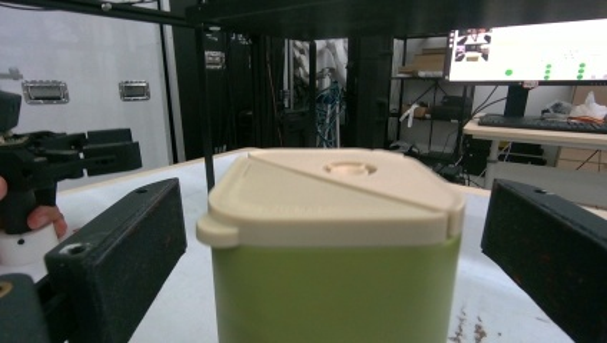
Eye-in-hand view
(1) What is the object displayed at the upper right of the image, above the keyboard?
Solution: A monitor that is switched on.
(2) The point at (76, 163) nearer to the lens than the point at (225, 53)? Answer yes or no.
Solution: yes
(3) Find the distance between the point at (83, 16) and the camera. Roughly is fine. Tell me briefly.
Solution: It's roughly 149 centimetres from the lens.
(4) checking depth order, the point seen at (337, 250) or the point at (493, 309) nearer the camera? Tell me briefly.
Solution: I'd say the point seen at (337, 250).
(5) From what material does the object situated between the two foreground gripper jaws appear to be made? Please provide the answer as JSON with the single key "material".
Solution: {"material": "plastic"}
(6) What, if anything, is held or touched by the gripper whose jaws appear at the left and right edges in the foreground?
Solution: Nothing; its jaws are open.
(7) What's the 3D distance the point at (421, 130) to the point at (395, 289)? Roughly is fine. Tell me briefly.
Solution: Estimated: 339 centimetres.
